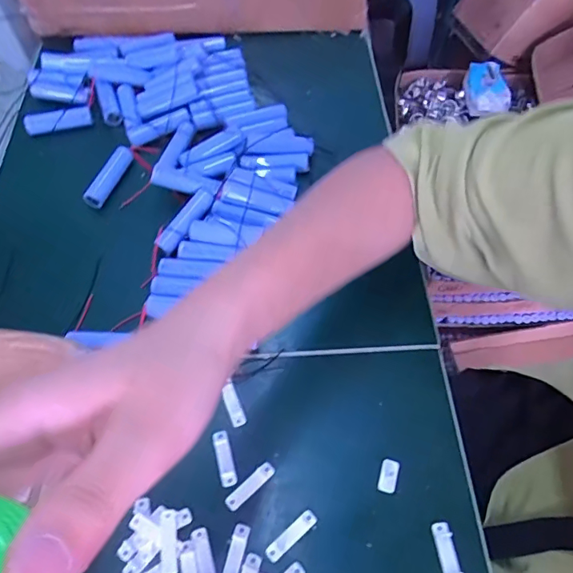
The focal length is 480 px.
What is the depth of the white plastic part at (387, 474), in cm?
33.1
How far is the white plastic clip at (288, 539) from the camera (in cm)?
31.3
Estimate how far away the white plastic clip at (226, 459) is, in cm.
33.8
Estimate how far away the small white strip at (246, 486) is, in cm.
32.8
